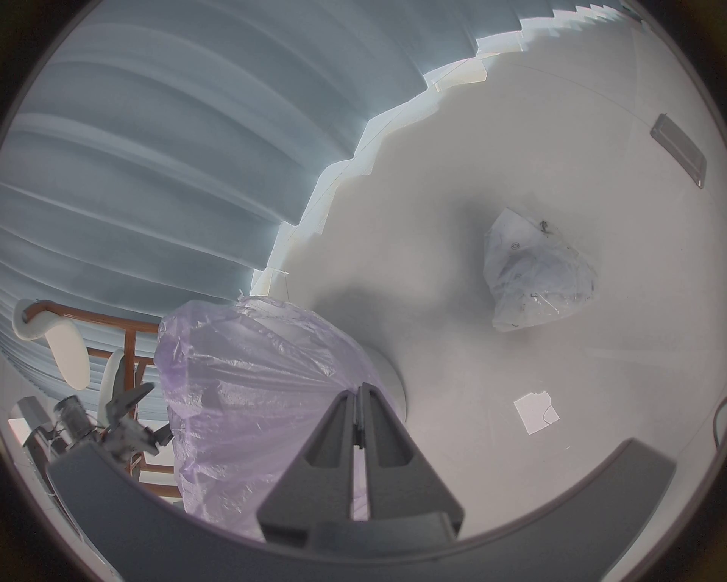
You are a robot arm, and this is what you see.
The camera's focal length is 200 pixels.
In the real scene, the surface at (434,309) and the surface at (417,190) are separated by 7.9 inches, point to point.
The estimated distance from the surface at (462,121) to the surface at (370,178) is 8.6 inches.
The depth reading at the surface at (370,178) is 15.4 inches.
